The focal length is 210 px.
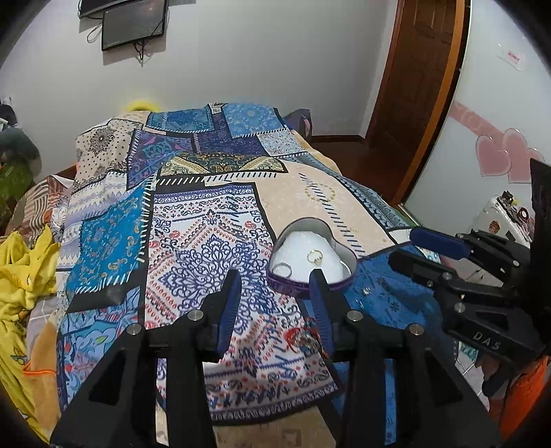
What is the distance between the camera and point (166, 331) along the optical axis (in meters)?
0.067

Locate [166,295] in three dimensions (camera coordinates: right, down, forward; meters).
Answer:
(-0.111, 0.074, 0.184)

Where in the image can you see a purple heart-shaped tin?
(303, 288)

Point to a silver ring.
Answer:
[283, 270]

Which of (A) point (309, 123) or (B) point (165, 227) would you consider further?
(A) point (309, 123)

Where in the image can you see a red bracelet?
[303, 336]

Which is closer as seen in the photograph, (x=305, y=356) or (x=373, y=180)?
(x=305, y=356)

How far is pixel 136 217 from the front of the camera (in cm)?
25.4

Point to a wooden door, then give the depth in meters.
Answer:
(420, 86), 1.180 meters

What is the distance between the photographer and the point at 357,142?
6.904 ft

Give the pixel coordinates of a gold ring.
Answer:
[314,256]

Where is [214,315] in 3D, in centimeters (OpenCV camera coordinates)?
(-2.6, 3.9, 7.9)

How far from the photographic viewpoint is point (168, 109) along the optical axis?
1126mm

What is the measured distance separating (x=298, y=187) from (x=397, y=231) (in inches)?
7.41

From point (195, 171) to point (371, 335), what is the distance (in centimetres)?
35.6

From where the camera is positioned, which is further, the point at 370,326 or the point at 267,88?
the point at 267,88

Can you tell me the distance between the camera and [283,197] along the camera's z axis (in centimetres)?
34.6

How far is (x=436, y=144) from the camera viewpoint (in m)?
0.857

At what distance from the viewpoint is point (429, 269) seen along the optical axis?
0.363 ft

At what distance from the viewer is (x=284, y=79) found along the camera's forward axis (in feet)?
4.345

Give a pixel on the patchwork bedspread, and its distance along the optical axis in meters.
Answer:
(214,221), 0.289 meters

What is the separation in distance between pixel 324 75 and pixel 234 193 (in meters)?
1.660

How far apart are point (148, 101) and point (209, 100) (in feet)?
1.388
